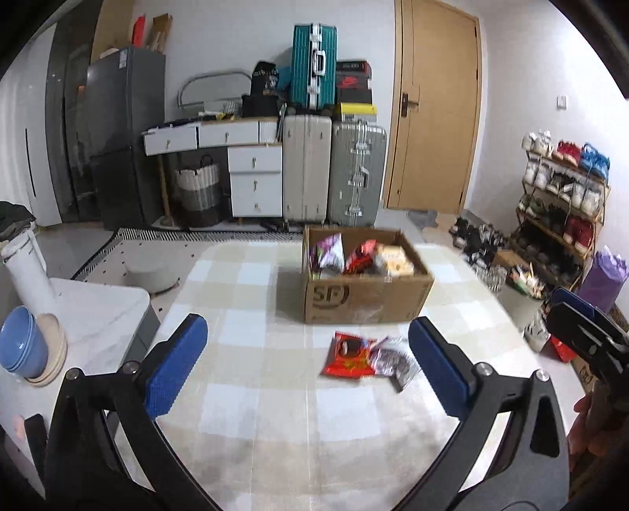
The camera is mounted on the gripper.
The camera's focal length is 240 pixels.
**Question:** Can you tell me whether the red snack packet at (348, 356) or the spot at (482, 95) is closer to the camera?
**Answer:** The red snack packet at (348, 356)

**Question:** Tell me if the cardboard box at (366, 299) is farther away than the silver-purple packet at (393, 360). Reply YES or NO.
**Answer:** YES

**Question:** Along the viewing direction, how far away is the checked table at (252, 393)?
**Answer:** 13.4 in

